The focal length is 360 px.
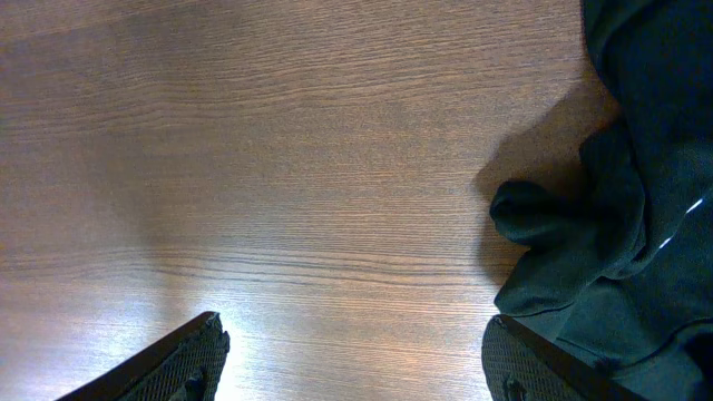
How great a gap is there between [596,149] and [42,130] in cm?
55.1

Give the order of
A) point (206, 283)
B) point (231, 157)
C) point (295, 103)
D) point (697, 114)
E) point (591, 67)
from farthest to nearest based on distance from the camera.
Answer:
point (206, 283) > point (231, 157) > point (295, 103) > point (591, 67) > point (697, 114)

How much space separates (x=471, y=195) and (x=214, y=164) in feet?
0.814

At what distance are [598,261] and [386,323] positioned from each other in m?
0.197

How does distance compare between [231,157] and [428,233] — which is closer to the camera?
[428,233]

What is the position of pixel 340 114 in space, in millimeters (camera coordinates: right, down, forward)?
(-11, -75, 320)

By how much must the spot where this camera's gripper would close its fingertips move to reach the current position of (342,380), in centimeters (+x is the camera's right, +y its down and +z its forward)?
(-1.1, 15.6, 28.5)

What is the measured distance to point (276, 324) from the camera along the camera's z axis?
38.4 centimetres

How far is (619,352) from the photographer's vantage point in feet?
0.944

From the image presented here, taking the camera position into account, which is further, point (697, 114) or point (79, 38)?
point (79, 38)

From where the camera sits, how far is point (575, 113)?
27.6cm

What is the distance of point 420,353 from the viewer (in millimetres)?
350

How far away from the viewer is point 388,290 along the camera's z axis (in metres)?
0.344

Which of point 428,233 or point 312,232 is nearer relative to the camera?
point 428,233

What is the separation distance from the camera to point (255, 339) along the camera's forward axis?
0.395 meters

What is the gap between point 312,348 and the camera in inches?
14.94

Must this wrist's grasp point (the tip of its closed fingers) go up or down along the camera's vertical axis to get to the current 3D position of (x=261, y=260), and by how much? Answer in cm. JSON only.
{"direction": "down", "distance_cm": 2.8}

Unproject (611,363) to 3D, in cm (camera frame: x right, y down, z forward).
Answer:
(21.5, 13.7, 29.8)

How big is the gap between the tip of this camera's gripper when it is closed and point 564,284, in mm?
199

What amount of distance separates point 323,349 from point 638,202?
302 mm

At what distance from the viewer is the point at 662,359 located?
0.914 feet

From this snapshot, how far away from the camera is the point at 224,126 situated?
0.350 metres

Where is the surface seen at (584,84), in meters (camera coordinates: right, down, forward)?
(0.174, -0.087, 0.270)

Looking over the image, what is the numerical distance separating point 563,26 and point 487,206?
0.147 meters

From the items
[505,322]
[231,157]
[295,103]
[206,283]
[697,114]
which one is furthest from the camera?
[206,283]

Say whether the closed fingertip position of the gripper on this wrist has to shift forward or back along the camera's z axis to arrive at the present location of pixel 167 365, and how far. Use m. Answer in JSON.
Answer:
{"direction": "back", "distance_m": 0.027}

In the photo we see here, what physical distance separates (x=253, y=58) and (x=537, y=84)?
0.242 meters
